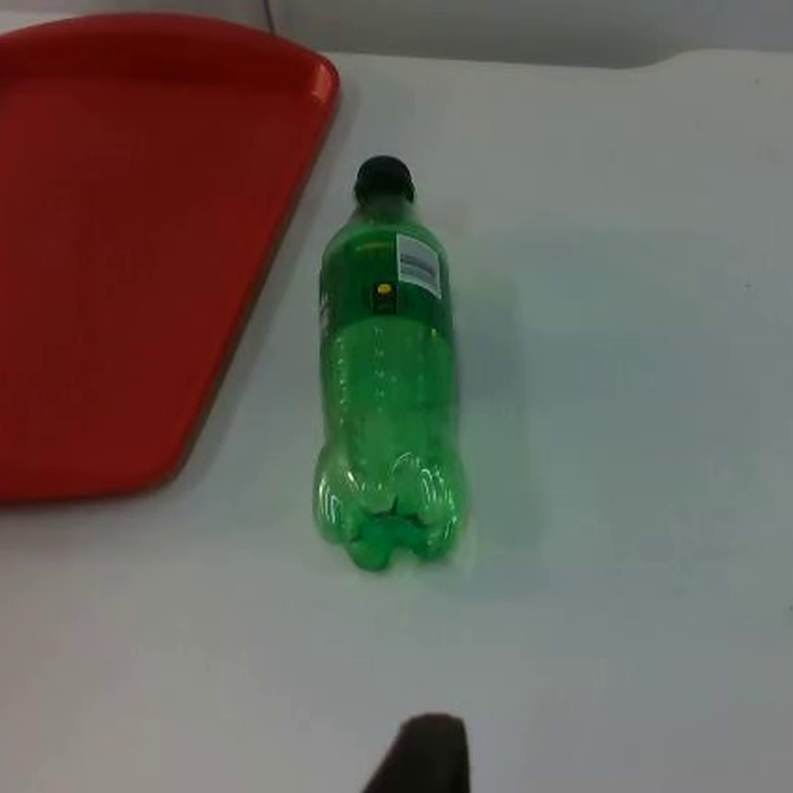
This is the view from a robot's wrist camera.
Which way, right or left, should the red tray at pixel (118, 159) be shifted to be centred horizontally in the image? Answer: Right
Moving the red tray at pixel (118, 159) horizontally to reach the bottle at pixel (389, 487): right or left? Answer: Right
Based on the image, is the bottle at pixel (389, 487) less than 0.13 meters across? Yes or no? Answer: Yes
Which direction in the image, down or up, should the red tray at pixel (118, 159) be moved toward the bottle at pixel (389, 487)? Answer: Down
